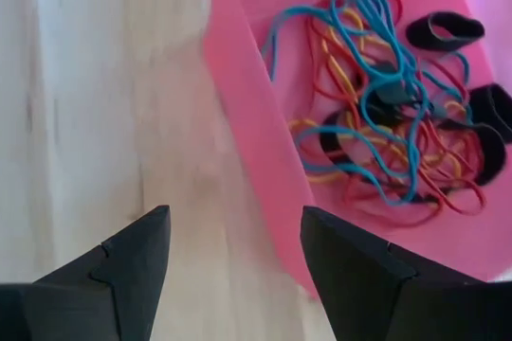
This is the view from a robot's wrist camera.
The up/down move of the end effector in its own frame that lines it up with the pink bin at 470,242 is 8 cm down.
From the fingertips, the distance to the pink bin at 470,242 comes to 22 cm.
